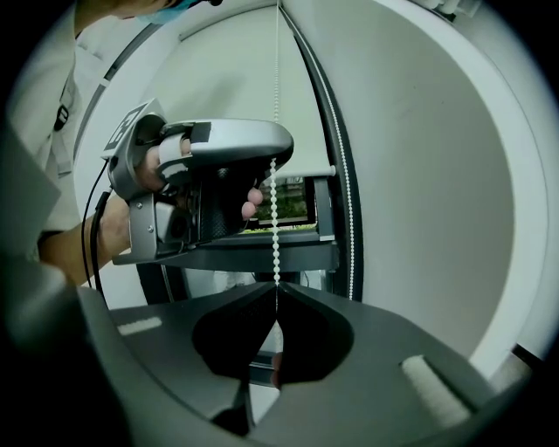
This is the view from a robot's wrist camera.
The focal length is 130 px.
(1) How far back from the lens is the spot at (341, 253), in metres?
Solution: 0.25 metres
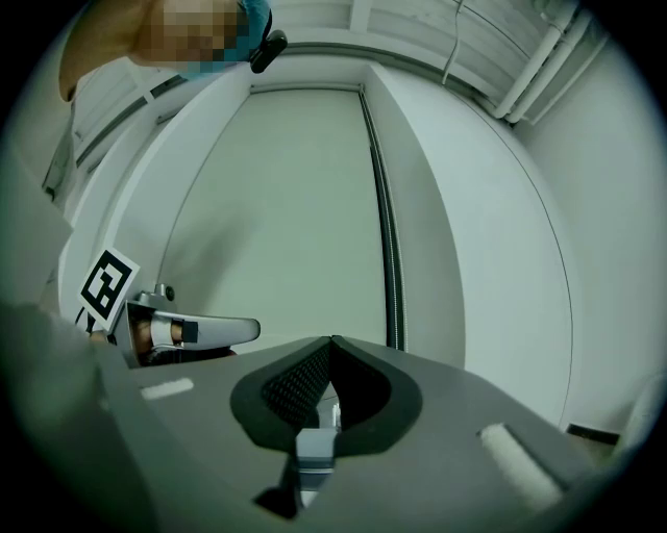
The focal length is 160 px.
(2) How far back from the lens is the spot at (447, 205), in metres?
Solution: 0.26 metres
